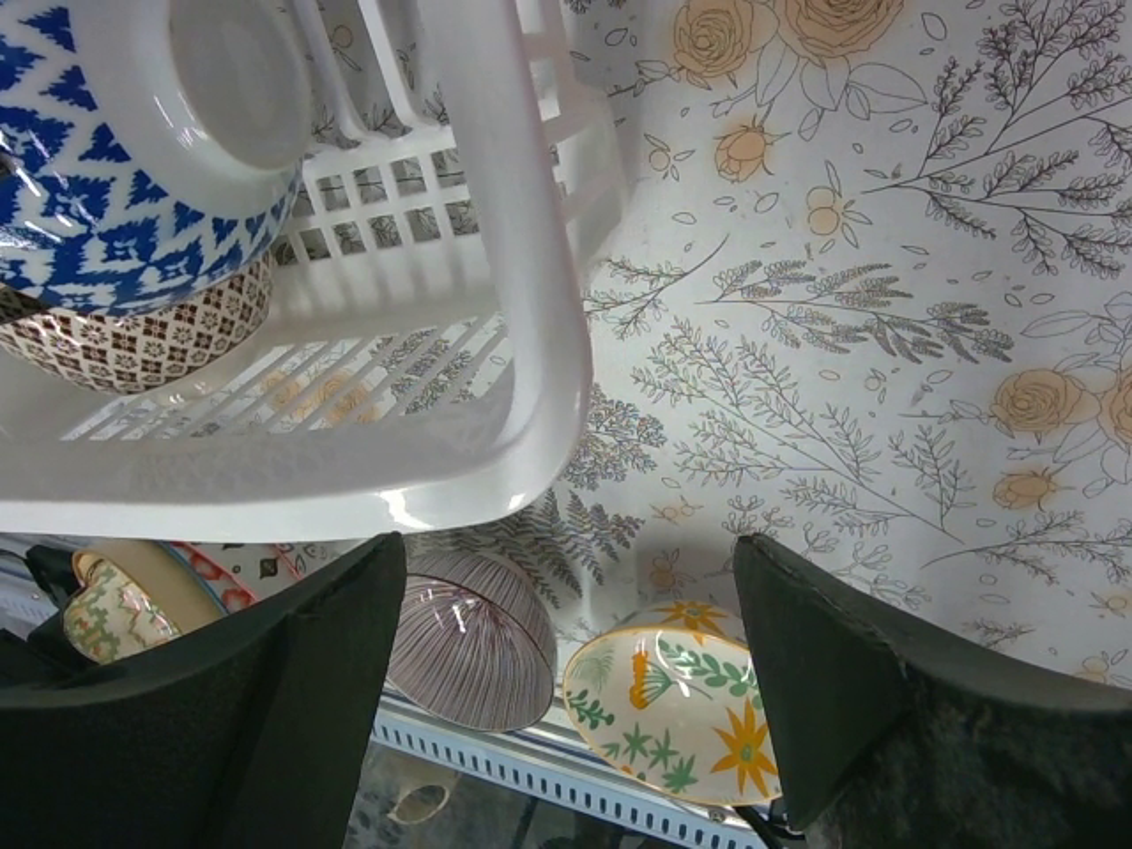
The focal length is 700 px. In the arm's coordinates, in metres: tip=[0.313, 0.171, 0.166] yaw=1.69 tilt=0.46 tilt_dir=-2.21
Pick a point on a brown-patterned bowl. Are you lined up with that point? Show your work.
Brown-patterned bowl: at (119, 354)
Spot straight below the gripper: (706, 277)
Gap right in the picture ~ -0.189 m
Gap up in the picture ~ -0.012 m
Picture right, in the arm's axes = (cos(yaw), sin(yaw)) = (cos(1.69), sin(1.69)) = (-0.119, 0.993)
Picture up, in the arm's axes = (-sin(yaw), cos(yaw)) = (-0.993, -0.119)
Move = gap right * picture right + gap up * picture up = -0.189 * (-0.119, 0.993) + (-0.012) * (-0.993, -0.119) = (0.034, -0.186) m
Target = tip + move = (0.313, 0.171) + (0.034, -0.186) = (0.347, -0.015) m
Length of the move = sqrt(0.034**2 + (-0.186)**2) = 0.189 m
Lined up (within 0.02 m)? 0.189 >= 0.02, so no
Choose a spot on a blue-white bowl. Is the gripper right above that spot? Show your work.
Blue-white bowl: at (154, 115)
Spot straight below the gripper: (706, 277)
Gap right in the picture ~ -0.110 m
Gap up in the picture ~ 0.073 m
Picture right, in the arm's axes = (cos(yaw), sin(yaw)) = (cos(1.69), sin(1.69)) = (-0.119, 0.993)
Picture up, in the arm's axes = (-sin(yaw), cos(yaw)) = (-0.993, -0.119)
Move = gap right * picture right + gap up * picture up = -0.110 * (-0.119, 0.993) + 0.073 * (-0.993, -0.119) = (-0.059, -0.118) m
Target = tip + move = (0.313, 0.171) + (-0.059, -0.118) = (0.254, 0.053) m
Length of the move = sqrt((-0.059)**2 + (-0.118)**2) = 0.132 m
Lined up (within 0.02 m)? 0.132 >= 0.02, so no
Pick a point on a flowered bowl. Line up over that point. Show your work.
Flowered bowl: at (662, 697)
Spot straight below the gripper: (706, 277)
Gap right in the picture ~ 0.003 m
Gap up in the picture ~ -0.235 m
Picture right, in the arm's axes = (cos(yaw), sin(yaw)) = (cos(1.69), sin(1.69)) = (-0.119, 0.993)
Picture up, in the arm's axes = (-sin(yaw), cos(yaw)) = (-0.993, -0.119)
Move = gap right * picture right + gap up * picture up = 0.003 * (-0.119, 0.993) + (-0.235) * (-0.993, -0.119) = (0.233, 0.031) m
Target = tip + move = (0.313, 0.171) + (0.233, 0.031) = (0.546, 0.202) m
Length of the move = sqrt(0.233**2 + 0.031**2) = 0.235 m
Lined up before the move (within 0.02 m)? 0.235 >= 0.02, so no
